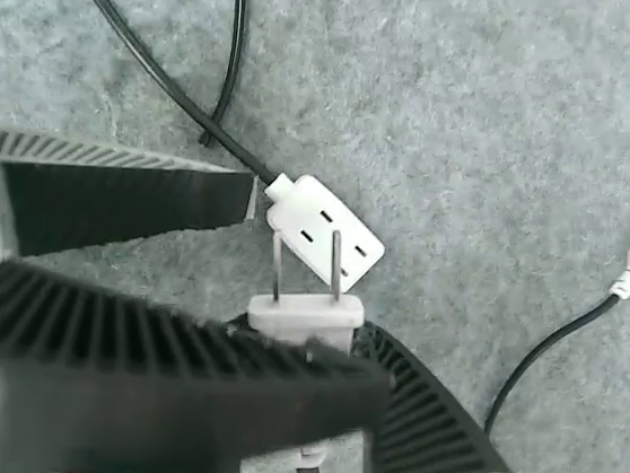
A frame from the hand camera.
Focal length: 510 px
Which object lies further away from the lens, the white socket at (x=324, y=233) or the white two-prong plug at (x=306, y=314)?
the white socket
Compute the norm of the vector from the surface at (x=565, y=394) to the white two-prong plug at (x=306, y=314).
8 in
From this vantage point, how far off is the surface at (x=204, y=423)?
3 in
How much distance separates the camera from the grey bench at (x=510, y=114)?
10 in
